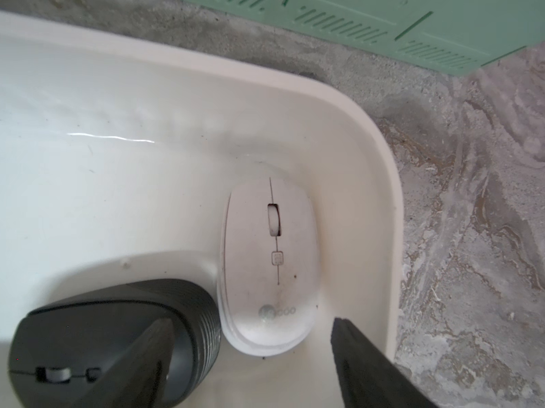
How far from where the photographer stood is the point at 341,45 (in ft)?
0.54

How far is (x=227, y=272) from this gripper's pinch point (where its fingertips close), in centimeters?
3.2

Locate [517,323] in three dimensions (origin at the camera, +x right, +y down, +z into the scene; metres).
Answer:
(0.234, 0.107, 0.242)

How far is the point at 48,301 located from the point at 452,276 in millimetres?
293

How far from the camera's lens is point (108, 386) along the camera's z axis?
5.6 cm

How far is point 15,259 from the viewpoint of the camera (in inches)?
4.27

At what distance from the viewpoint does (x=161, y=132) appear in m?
0.12

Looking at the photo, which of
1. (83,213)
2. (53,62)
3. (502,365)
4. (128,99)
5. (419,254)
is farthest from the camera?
(502,365)

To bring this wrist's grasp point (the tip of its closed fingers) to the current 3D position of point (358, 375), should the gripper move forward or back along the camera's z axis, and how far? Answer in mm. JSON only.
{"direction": "back", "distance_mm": 18}

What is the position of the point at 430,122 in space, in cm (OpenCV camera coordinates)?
(12.6, -6.1, 19.5)

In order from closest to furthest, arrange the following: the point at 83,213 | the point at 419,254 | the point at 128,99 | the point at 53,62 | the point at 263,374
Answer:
the point at 53,62
the point at 128,99
the point at 83,213
the point at 263,374
the point at 419,254

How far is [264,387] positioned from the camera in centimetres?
15.9

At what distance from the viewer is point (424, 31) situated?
0.15m

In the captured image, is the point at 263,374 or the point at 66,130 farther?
the point at 263,374

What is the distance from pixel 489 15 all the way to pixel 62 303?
269 mm

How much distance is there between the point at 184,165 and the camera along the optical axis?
13.3cm

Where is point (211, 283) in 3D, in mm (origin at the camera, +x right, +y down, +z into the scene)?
(-40, 47, 143)

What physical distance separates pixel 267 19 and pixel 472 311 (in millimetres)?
282

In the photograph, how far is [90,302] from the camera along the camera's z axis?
0.10m

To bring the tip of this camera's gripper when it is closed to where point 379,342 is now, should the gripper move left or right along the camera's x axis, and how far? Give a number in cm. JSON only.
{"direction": "right", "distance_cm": 5.6}

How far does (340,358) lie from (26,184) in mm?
167

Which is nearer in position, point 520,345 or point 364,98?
point 364,98

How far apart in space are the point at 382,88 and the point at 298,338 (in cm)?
17.3

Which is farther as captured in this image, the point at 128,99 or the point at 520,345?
the point at 520,345

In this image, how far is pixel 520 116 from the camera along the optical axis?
228 millimetres

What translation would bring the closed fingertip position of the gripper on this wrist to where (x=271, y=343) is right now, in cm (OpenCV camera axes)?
(0.7, 2.0, 2.7)

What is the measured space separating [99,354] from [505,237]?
32.3 cm
